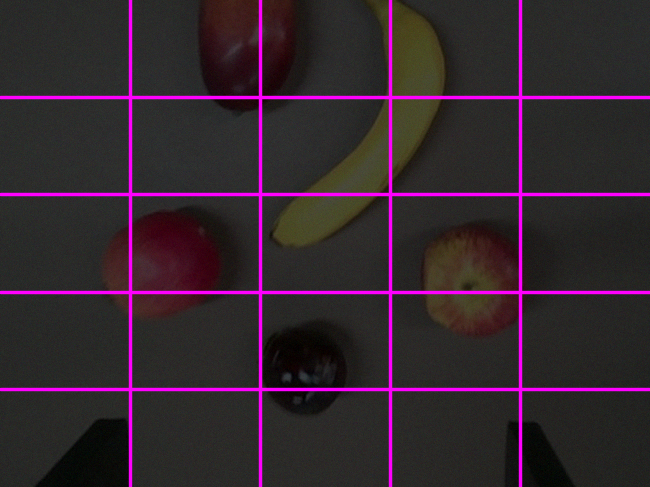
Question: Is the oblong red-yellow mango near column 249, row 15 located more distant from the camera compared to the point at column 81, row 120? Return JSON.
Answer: {"value": false}

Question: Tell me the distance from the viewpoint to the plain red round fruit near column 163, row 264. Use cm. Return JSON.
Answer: {"value_cm": 43.7}

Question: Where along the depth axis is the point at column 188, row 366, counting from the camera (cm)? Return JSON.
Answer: {"value_cm": 51.9}

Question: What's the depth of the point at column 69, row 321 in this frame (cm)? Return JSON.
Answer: {"value_cm": 53.4}

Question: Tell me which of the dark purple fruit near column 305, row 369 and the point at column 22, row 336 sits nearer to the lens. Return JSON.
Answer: {"value": "dark purple fruit near column 305, row 369"}

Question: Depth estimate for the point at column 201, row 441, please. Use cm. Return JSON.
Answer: {"value_cm": 52.9}

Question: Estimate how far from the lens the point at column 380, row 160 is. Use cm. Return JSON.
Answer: {"value_cm": 41.8}

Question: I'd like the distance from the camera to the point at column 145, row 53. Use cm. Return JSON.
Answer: {"value_cm": 47.8}

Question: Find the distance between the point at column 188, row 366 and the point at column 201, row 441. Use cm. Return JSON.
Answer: {"value_cm": 6.4}

